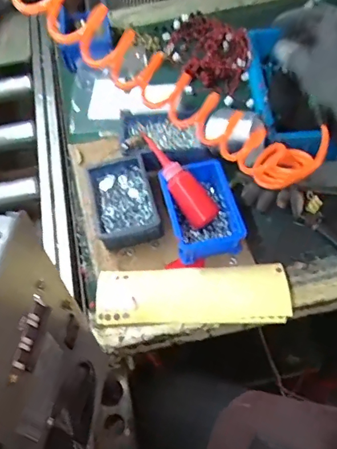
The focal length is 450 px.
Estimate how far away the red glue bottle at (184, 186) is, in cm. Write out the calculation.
Opposite edges: (142, 132), (205, 226)
Actual size ≈ 17.0 cm
Size in pixels = √((205 − 142)² + (226 − 132)²) = 113 px
Depth = focal length × actual size / size in pixels = 450 × 17.0 / 113 = 67.7 cm
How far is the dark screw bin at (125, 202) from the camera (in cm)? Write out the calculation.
Opposite edges: (112, 161), (135, 245)
Actual size ≈ 13.7 cm
Size in pixels = √((135 − 112)² + (245 − 161)²) = 87 px
Depth = focal length × actual size / size in pixels = 450 × 13.7 / 87 = 70.9 cm
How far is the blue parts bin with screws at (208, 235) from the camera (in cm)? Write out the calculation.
Opposite edges: (191, 163), (216, 255)
Actual size ≈ 14.6 cm
Size in pixels = √((216 − 191)² + (255 − 163)²) = 95 px
Depth = focal length × actual size / size in pixels = 450 × 14.6 / 95 = 69.2 cm
